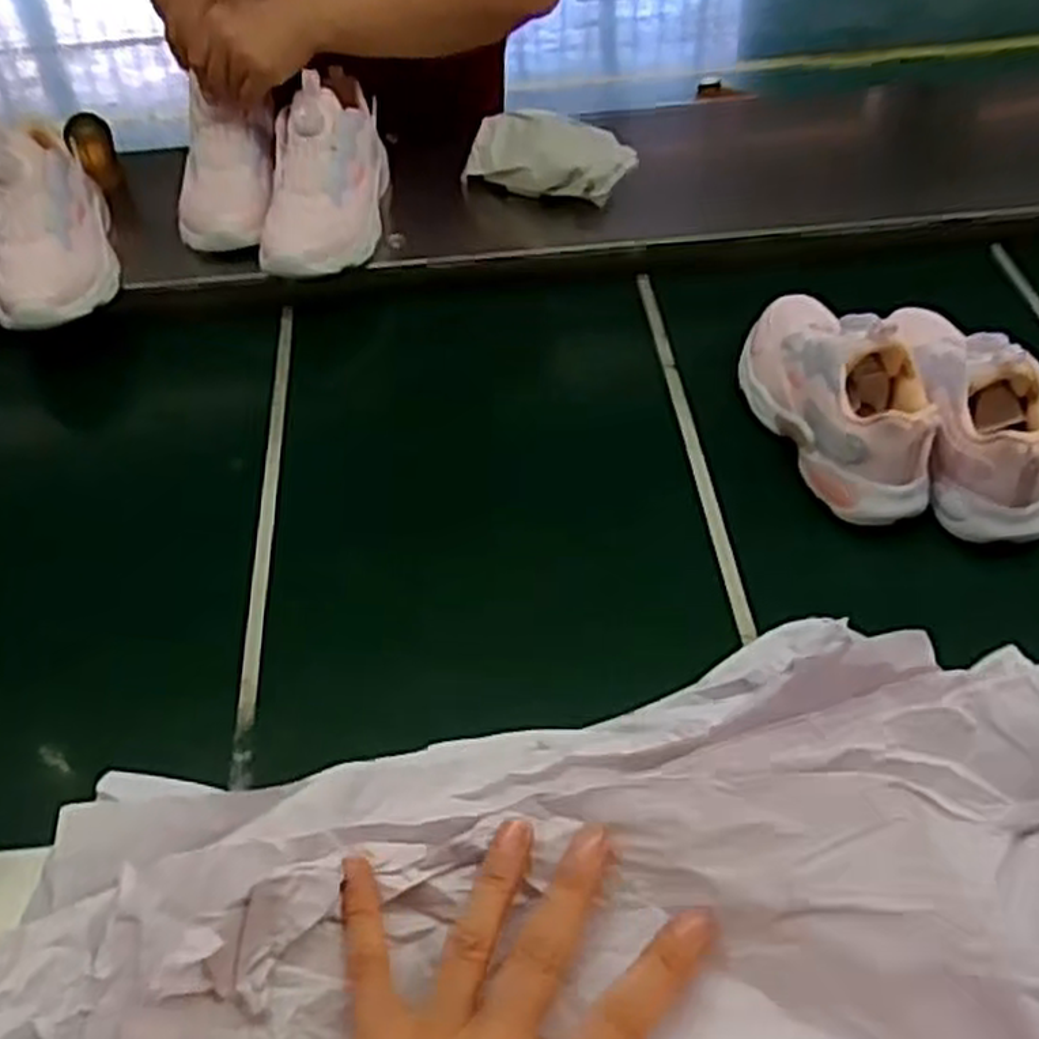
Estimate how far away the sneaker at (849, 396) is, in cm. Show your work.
Edge pixels: (772, 301), (926, 508)
Physical size across the view: about 18.2 cm
Apparent size = sqrt((926 - 772)^2 + (508 - 301)^2) = 258 px
Focal length: about 970 px
Depth = focal length * physical size / apparent size = 970 * 18.2 / 258 = 68.4 cm
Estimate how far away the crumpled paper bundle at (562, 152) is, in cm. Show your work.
Edge pixels: (479, 127), (625, 176)
Physical size across the view: about 13.8 cm
Apparent size = sqrt((625 - 479)^2 + (176 - 127)^2) = 154 px
Depth = focal length * physical size / apparent size = 970 * 13.8 / 154 = 86.9 cm
